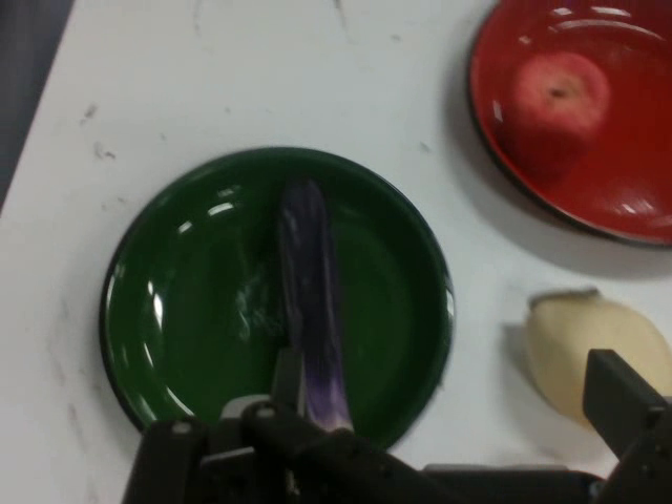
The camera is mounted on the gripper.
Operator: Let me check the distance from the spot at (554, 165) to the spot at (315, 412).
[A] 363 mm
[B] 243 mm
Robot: [B] 243 mm
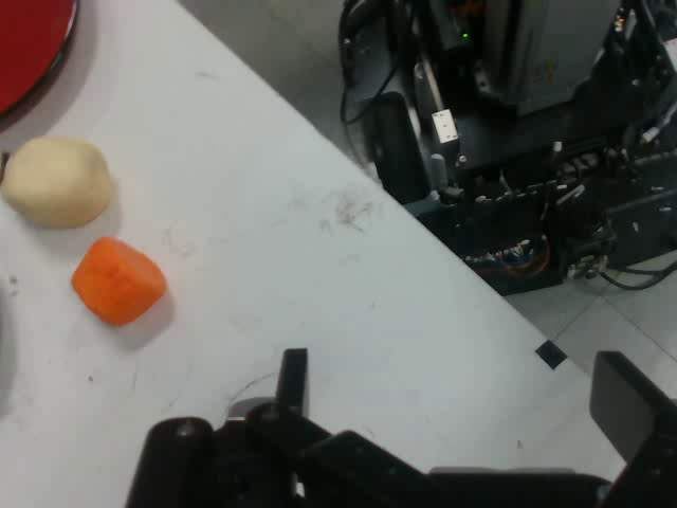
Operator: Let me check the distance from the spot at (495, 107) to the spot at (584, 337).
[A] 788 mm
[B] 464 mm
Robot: [B] 464 mm
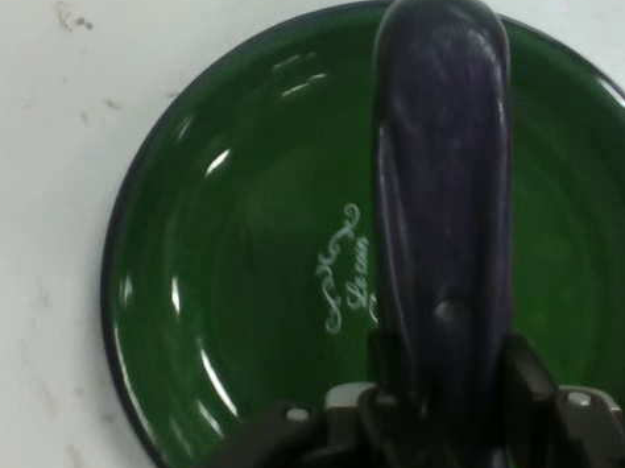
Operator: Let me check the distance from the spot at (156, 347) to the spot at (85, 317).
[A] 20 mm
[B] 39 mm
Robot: [B] 39 mm
